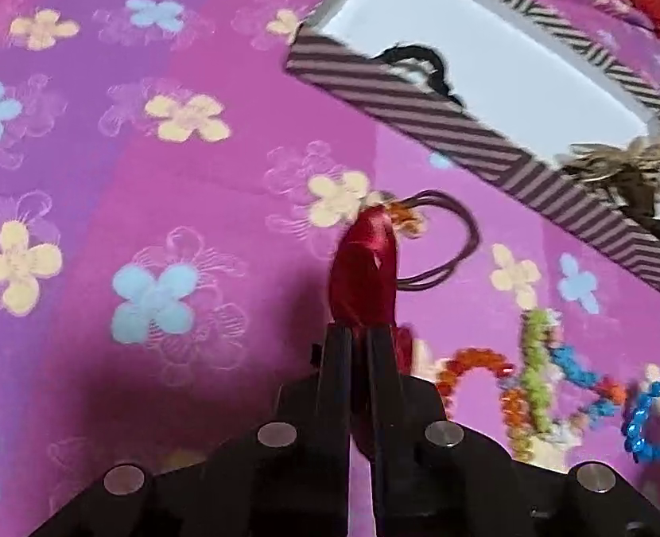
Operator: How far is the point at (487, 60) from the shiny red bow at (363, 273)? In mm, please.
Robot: Looks like 300 mm.
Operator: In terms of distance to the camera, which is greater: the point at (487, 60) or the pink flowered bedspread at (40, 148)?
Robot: The point at (487, 60) is deeper.
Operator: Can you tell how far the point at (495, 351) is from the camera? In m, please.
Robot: About 0.238 m from the camera.
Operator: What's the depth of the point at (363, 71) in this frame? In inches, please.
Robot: Estimated at 10.0 in.
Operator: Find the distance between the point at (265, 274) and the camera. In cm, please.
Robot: The camera is 21.6 cm from the point at (265, 274).
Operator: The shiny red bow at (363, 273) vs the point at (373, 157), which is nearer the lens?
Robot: That's the shiny red bow at (363, 273).
